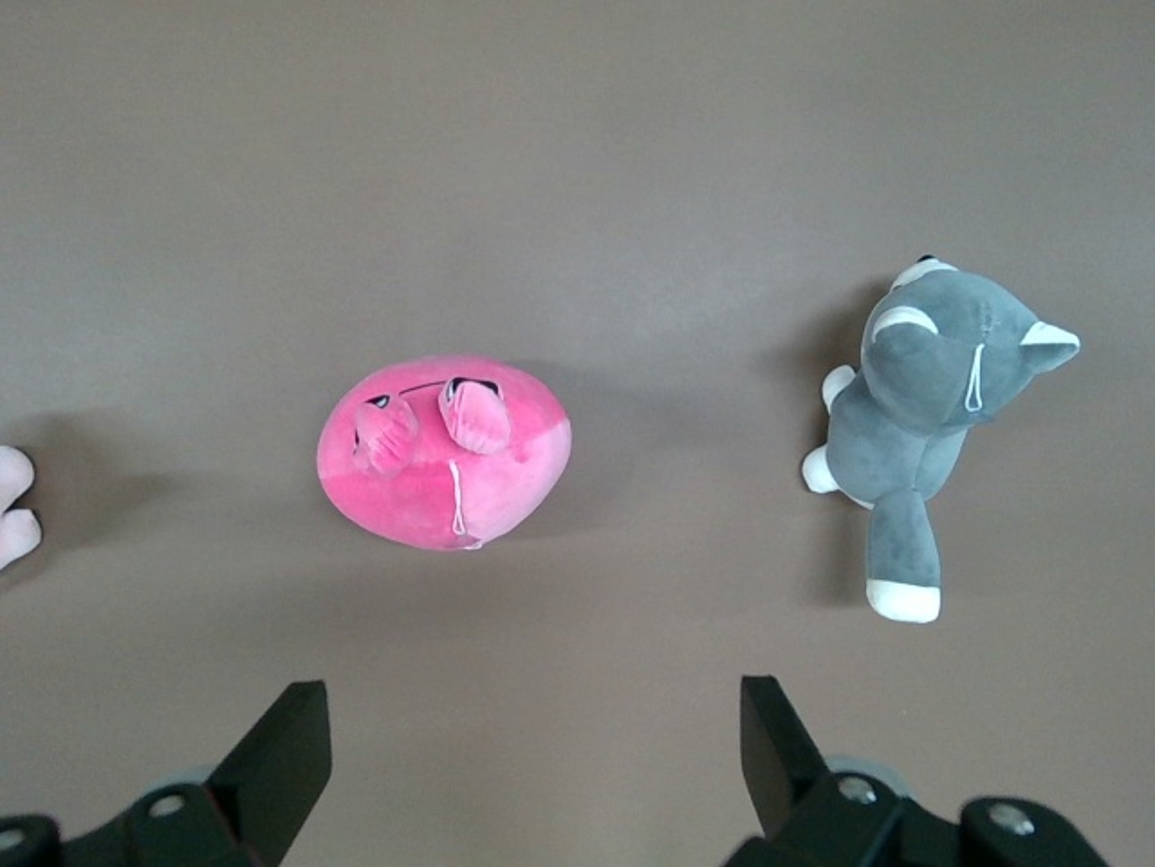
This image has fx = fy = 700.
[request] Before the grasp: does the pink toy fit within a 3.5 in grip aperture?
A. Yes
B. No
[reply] B. No
